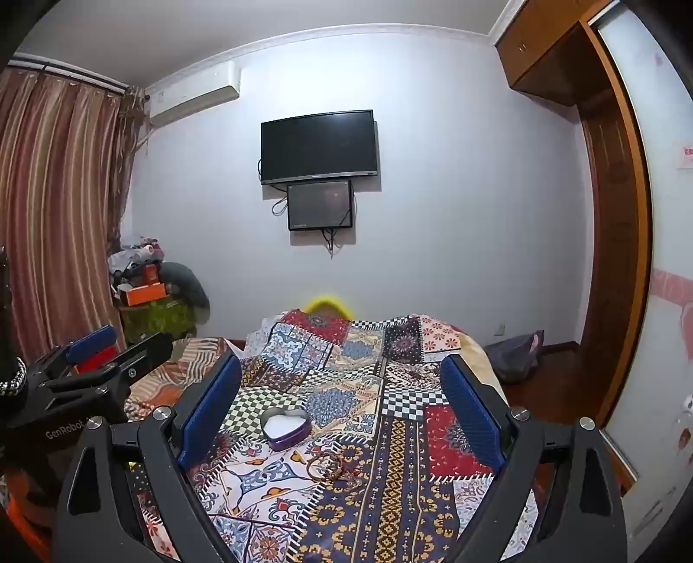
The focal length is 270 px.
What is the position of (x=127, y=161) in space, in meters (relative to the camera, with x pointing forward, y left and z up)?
(1.611, 1.846, 1.090)

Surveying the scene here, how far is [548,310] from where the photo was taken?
1.572m

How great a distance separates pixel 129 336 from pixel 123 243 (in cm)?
80.4

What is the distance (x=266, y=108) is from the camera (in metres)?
1.532

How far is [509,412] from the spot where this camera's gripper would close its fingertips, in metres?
0.083

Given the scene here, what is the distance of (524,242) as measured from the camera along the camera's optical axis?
150.5 cm

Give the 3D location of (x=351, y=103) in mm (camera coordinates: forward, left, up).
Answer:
(1465, -93, 1203)

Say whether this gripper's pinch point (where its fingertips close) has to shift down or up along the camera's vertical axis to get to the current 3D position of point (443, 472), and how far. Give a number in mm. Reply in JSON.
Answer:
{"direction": "down", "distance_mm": 242}

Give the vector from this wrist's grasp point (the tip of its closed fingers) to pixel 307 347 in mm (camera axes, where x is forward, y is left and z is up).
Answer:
(740, 101, -169)

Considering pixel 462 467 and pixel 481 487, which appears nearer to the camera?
pixel 481 487

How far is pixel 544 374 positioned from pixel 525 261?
820 mm

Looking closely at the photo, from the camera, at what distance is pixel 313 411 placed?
0.534 metres

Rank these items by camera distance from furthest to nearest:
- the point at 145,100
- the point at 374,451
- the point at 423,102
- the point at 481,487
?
the point at 145,100 → the point at 423,102 → the point at 374,451 → the point at 481,487

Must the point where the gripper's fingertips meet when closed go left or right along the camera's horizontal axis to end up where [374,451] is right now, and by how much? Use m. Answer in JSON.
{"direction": "right", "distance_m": 0.058}

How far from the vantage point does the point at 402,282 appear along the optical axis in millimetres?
1673

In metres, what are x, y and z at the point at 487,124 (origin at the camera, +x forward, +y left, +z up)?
(1.369, -1.018, 1.105)

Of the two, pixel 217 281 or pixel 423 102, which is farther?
pixel 217 281

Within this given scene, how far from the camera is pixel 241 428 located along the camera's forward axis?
471 mm

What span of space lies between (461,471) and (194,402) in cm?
40.2

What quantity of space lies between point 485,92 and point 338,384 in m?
2.046

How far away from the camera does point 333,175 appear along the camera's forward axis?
152.1 centimetres

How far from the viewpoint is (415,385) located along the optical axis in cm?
61.6

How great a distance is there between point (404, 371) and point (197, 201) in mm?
1819

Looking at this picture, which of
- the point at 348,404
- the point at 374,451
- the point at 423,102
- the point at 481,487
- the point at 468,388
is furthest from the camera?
the point at 423,102

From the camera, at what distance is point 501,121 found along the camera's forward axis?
1.346 meters

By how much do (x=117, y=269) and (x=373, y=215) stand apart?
1890 millimetres

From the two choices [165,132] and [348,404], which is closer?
[348,404]
